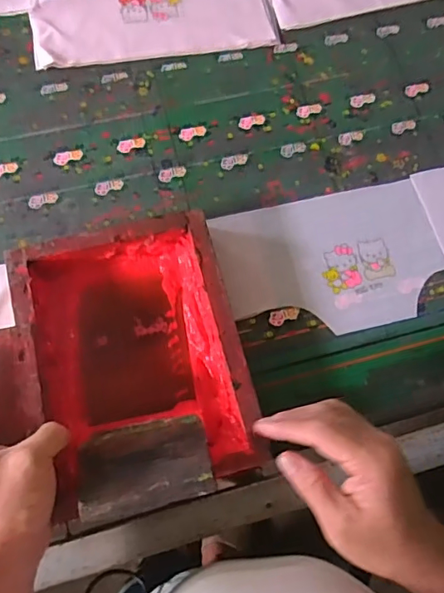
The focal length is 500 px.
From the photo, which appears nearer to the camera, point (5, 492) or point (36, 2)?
point (5, 492)

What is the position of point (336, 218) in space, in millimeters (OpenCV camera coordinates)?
(134, -91, 589)

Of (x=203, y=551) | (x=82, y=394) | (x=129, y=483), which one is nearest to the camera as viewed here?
(x=129, y=483)

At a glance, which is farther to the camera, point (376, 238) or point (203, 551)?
point (203, 551)

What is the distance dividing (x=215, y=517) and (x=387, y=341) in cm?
25.9

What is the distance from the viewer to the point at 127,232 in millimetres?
523

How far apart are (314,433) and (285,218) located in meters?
0.286

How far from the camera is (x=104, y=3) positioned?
2.220 ft

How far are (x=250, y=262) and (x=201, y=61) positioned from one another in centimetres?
29.4

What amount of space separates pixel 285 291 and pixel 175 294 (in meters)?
0.122

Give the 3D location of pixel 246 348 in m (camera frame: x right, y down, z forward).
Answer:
(0.026, 0.056, 0.539)

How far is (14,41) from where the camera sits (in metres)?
0.655

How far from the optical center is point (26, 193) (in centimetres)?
58.4

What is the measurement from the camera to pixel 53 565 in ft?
1.529

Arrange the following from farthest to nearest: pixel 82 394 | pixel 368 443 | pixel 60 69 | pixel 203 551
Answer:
pixel 203 551
pixel 60 69
pixel 82 394
pixel 368 443

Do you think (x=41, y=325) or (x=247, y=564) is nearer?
(x=247, y=564)

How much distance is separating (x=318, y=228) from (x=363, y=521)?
0.333 metres

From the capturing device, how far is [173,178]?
0.602 metres

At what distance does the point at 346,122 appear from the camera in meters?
0.643

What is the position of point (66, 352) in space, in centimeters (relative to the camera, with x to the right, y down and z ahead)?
(-16.0, 5.8, 51.7)

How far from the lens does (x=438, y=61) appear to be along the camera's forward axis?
689mm

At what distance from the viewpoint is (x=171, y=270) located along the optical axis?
0.557 m

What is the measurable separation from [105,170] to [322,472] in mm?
420
